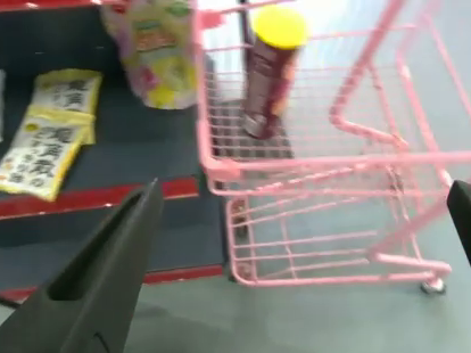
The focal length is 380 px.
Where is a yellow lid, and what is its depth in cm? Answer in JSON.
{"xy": [280, 24], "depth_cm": 46.6}
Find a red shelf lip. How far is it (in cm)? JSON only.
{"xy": [17, 206], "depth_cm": 70.0}
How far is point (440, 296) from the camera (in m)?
1.157
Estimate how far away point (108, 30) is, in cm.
68.7
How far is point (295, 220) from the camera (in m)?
1.227
